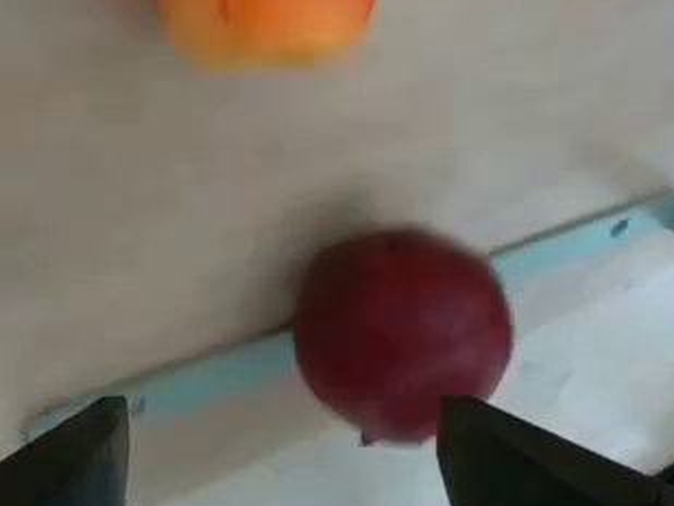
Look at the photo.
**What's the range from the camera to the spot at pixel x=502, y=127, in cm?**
19 cm

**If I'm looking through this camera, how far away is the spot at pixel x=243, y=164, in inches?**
5 in

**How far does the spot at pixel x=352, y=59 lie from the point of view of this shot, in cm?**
14 cm

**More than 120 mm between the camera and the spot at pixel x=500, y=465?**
no

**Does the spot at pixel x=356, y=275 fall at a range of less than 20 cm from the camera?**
yes

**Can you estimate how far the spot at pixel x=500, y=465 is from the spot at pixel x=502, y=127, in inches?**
4 in

